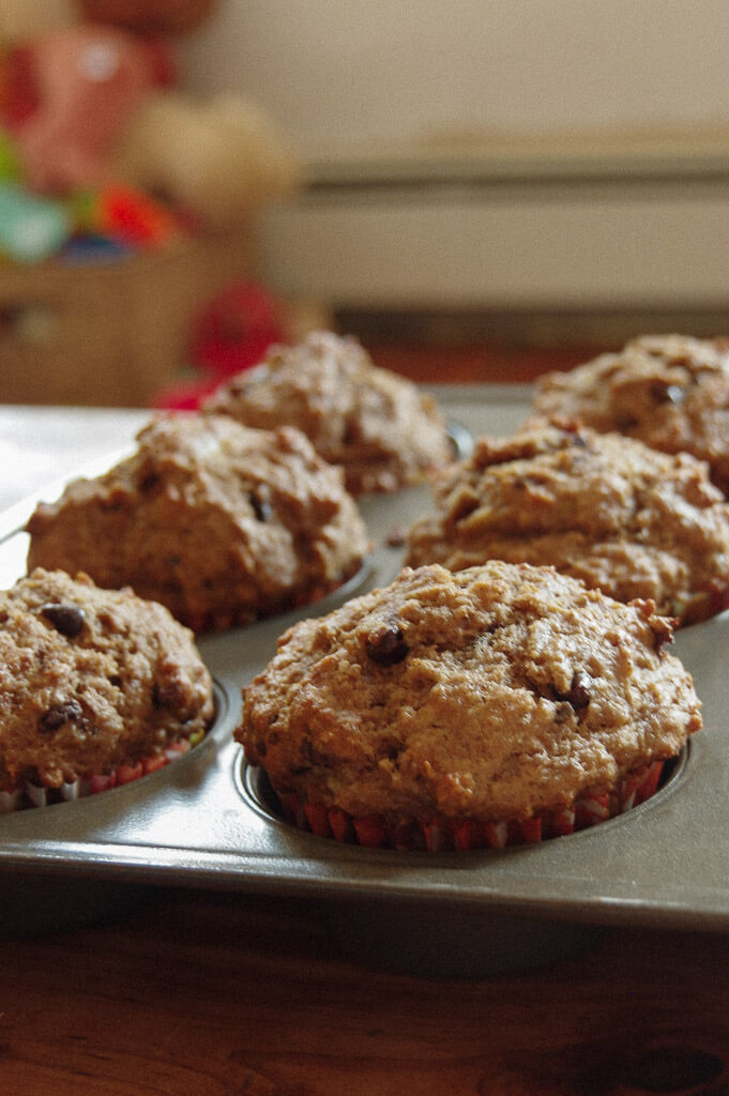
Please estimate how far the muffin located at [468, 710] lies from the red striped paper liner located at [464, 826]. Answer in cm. ~2 centimetres
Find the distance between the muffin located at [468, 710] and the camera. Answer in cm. ~31 centimetres
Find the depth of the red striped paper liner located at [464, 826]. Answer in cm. ~31 centimetres
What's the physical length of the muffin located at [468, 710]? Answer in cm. ~8 centimetres
